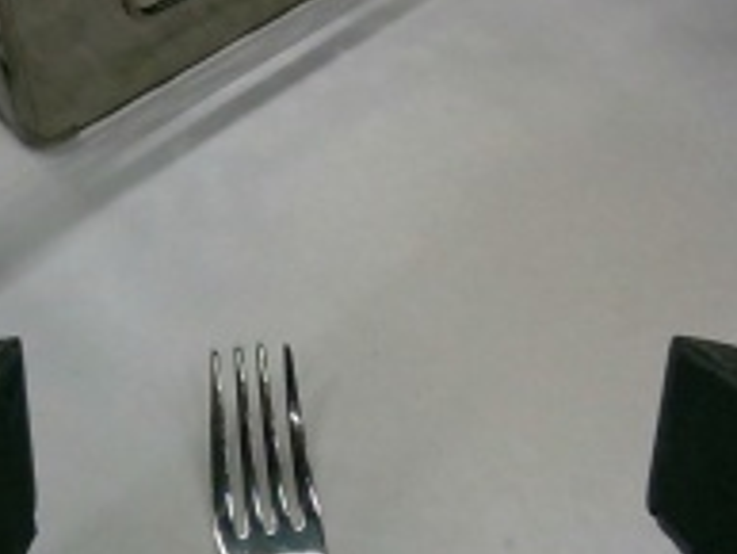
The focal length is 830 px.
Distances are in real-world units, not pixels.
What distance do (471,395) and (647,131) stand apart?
0.117 m

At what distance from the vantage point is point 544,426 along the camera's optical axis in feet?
0.703

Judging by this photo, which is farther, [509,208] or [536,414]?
[509,208]

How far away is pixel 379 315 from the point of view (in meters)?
0.223

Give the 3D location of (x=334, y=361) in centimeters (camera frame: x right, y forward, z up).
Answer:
(-0.9, 21.3, -2.2)

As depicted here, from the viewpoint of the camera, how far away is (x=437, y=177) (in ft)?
0.829

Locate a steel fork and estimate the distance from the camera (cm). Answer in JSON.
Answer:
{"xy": [265, 498], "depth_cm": 19.0}

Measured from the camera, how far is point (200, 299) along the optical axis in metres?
0.216

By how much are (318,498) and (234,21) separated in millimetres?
149

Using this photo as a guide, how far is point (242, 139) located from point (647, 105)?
135mm

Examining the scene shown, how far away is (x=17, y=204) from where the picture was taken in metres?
0.221

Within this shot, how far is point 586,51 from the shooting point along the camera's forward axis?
29.5 centimetres

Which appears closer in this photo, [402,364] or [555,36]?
[402,364]

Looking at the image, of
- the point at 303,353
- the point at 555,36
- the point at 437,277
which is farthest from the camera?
the point at 555,36

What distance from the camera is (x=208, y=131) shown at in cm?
24.7

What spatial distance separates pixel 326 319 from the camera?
22.0 cm

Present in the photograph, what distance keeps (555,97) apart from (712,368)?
20.1cm

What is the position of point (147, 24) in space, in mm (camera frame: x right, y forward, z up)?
(-61, 227, 69)
